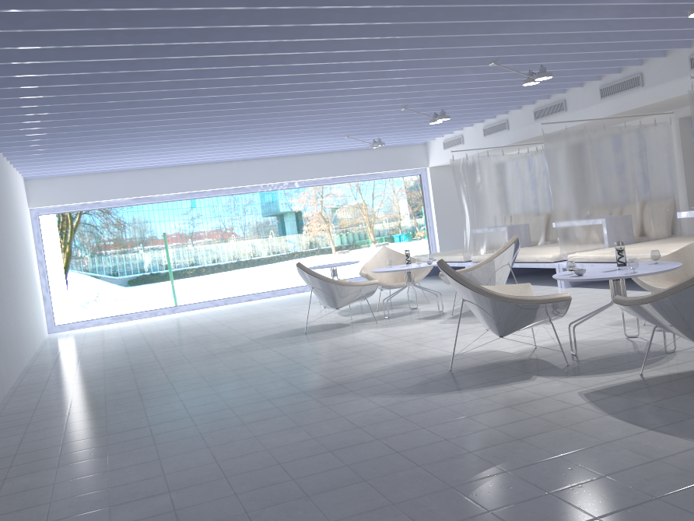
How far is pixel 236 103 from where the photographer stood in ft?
24.1

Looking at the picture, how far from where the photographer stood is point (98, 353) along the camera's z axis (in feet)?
26.2

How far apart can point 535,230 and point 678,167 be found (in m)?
2.42

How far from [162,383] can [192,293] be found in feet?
26.1

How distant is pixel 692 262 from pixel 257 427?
3.61 metres

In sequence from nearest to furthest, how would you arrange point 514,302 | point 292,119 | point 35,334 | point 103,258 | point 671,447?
1. point 671,447
2. point 514,302
3. point 292,119
4. point 35,334
5. point 103,258

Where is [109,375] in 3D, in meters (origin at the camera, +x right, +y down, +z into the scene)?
(-2.16, 1.05, 6.34)

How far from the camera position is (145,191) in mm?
11428

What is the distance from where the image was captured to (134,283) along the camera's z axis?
515 inches

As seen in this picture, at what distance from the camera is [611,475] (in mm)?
2576

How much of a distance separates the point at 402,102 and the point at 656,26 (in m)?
3.07

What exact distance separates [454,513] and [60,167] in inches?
357

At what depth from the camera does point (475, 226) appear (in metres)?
10.3

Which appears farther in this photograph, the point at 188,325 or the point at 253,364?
the point at 188,325

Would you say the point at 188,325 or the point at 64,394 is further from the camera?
the point at 188,325

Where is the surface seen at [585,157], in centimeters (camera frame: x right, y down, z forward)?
(290, -125, 832)

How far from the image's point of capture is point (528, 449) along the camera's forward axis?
297cm

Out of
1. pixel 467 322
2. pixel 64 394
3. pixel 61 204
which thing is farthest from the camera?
pixel 61 204

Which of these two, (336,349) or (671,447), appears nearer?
(671,447)

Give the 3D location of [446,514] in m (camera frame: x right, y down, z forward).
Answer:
(0.35, 0.90, 2.44)

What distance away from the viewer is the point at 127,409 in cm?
484

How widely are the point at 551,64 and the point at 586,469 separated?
5733 millimetres

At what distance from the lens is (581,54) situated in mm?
7131
